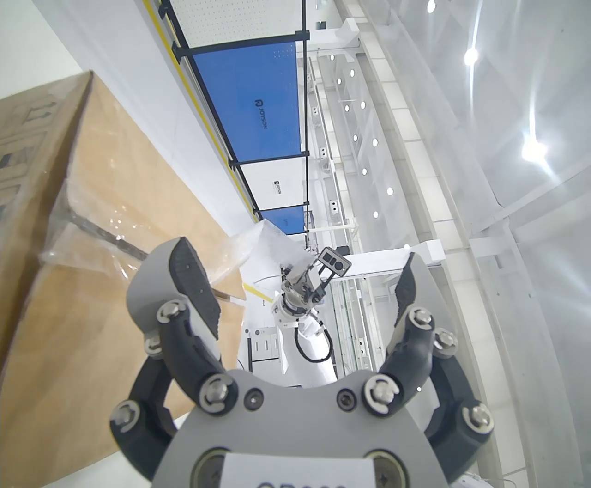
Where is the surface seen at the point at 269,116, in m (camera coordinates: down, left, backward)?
(-1.538, 0.379, -2.617)

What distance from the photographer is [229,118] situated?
2.583m

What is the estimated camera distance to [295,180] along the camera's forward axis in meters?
3.859

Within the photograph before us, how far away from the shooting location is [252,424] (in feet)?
0.206

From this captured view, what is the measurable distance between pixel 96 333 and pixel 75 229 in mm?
62

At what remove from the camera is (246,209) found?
13.357 feet

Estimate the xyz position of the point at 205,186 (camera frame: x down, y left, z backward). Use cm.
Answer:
(-61.5, 101.5, -230.6)

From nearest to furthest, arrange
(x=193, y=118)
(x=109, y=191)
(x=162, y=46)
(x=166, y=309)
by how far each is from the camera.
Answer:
1. (x=166, y=309)
2. (x=109, y=191)
3. (x=162, y=46)
4. (x=193, y=118)

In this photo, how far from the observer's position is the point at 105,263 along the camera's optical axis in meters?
0.127

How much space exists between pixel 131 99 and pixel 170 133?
1.418ft

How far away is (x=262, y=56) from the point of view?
1.997m

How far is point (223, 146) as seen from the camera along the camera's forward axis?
302.0 centimetres

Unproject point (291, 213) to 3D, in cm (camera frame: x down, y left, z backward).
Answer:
(-68.3, 21.1, -496.9)

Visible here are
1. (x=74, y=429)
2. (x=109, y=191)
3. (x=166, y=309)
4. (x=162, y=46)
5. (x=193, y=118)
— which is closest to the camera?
(x=166, y=309)

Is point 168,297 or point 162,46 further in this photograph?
point 162,46

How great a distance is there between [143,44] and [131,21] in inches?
5.62

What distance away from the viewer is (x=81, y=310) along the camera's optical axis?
0.374 feet

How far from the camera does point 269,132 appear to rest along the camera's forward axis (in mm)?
2856

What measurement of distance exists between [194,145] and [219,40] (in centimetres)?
92.0

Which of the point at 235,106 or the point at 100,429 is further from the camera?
the point at 235,106

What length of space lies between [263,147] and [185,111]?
123.3cm

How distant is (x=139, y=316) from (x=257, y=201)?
4.395m
